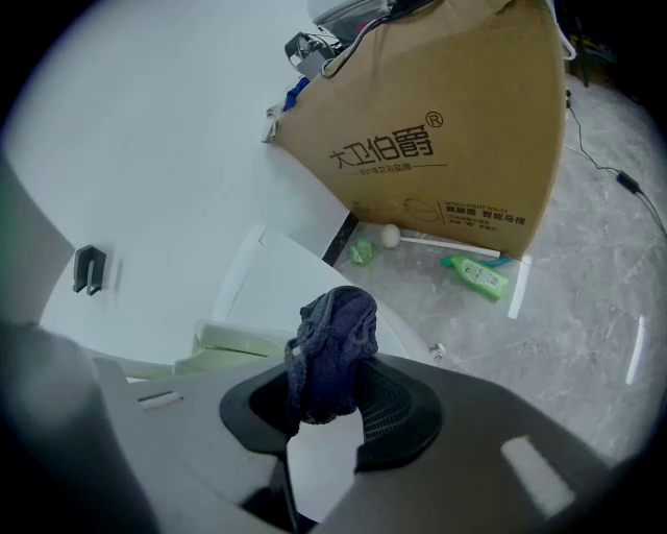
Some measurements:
depth order the cloth near x=334, y=325 vs the point at x=421, y=253 - farther = the point at x=421, y=253
the point at x=354, y=299 range from camera = 100mm
estimated 3D distance, the point at x=428, y=161 to the cloth near x=334, y=325 = 407mm
the point at x=444, y=326 range from camera = 442mm
farther from camera (the point at x=459, y=251 vs the point at x=428, y=161) = the point at x=459, y=251
